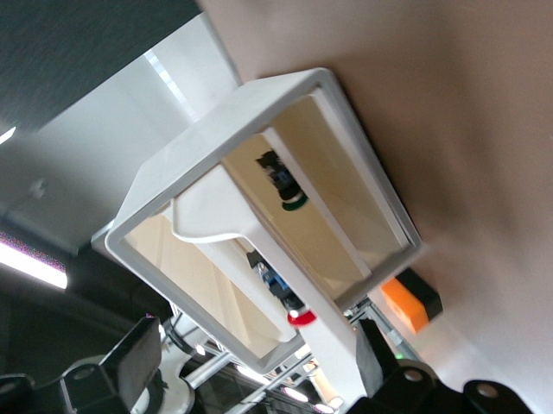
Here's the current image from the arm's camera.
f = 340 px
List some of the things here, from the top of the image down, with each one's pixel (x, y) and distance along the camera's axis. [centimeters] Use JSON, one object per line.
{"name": "small bottle with green cap", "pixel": [293, 197], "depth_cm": 42.4}
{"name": "orange and black box", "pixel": [409, 297], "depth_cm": 56.6}

